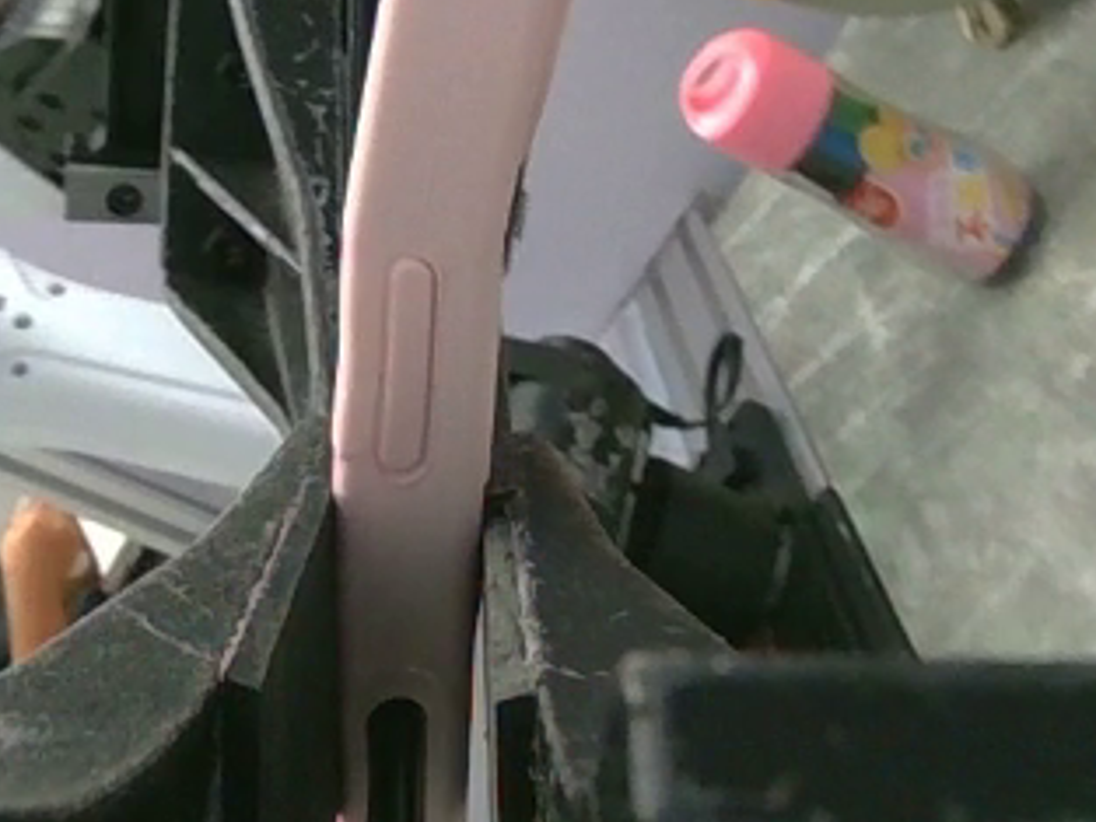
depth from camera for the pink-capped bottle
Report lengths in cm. 52.4 centimeters.
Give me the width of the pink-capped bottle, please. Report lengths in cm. 3.8 centimeters.
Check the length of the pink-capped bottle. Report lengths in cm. 13.3 centimeters.
